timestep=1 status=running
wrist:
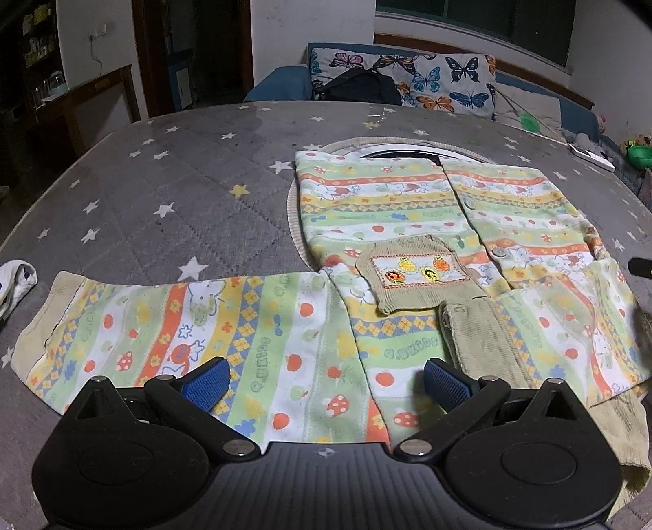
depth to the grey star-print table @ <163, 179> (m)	0.30
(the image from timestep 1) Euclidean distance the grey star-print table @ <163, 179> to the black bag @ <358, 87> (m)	1.34
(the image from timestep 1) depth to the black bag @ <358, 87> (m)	1.26
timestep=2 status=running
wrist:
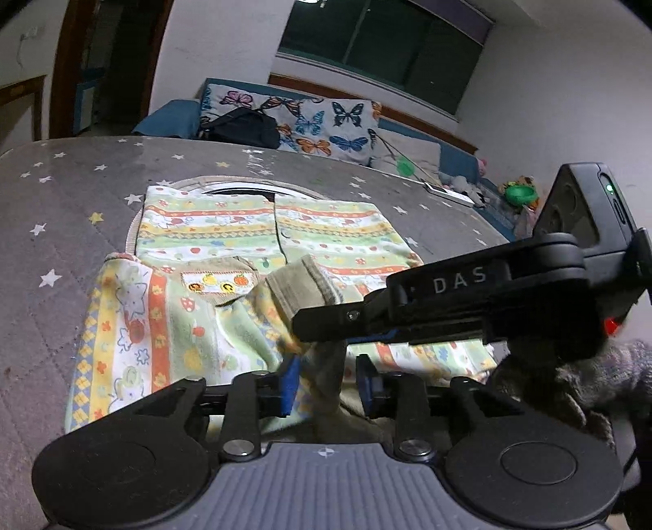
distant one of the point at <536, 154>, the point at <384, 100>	point at <384, 100>
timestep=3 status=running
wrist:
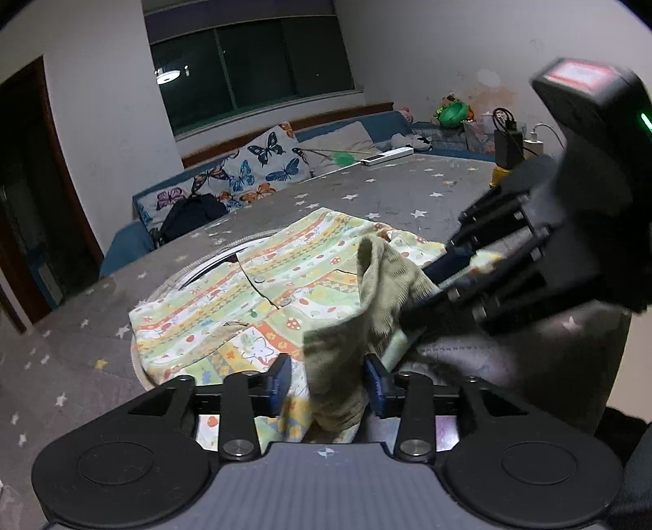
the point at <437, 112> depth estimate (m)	2.07
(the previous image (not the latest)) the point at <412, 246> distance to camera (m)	0.42
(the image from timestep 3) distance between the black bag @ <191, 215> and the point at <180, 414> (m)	1.61
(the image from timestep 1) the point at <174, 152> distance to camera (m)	0.35
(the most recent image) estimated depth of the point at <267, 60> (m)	2.32
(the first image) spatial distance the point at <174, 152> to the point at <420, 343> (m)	0.39
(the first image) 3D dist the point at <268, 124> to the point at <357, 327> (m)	0.37
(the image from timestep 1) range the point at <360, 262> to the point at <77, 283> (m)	0.23
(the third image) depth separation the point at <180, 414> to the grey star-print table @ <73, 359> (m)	0.23
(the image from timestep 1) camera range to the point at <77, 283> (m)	0.18
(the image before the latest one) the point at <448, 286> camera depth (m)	0.11
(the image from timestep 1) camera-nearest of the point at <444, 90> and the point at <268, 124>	point at <268, 124>
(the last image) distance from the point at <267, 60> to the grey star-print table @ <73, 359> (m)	3.08
